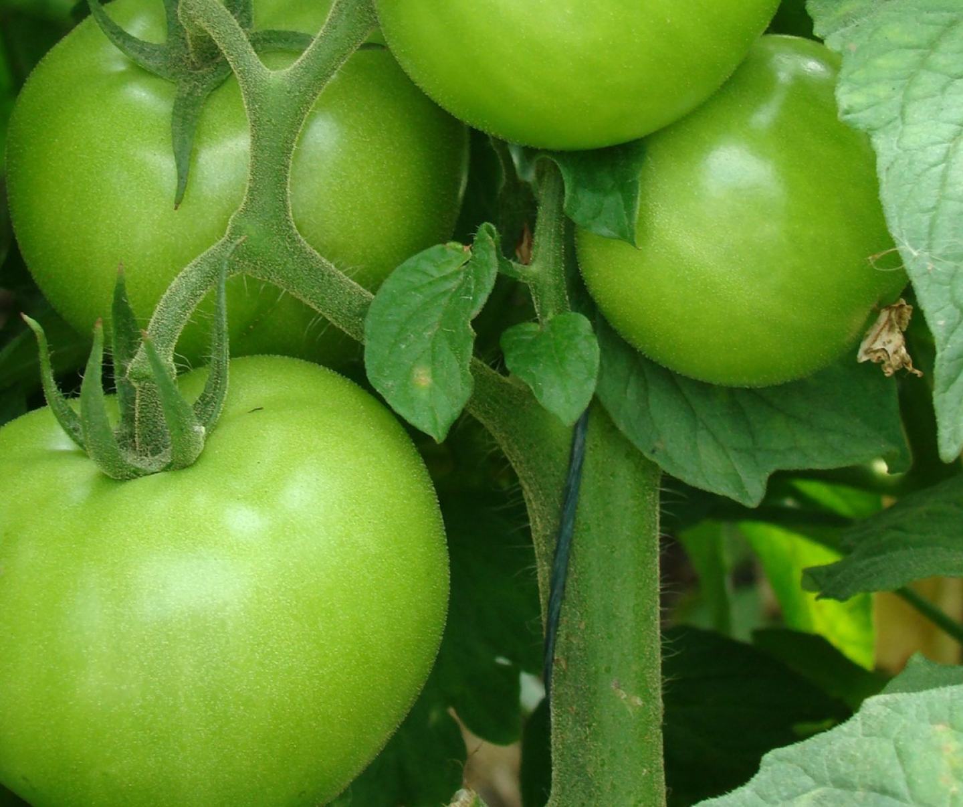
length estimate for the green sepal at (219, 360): 2.9cm
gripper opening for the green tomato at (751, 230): 6.2cm
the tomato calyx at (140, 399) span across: 3.4cm
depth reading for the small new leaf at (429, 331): 32.4cm
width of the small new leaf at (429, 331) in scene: 1.9cm
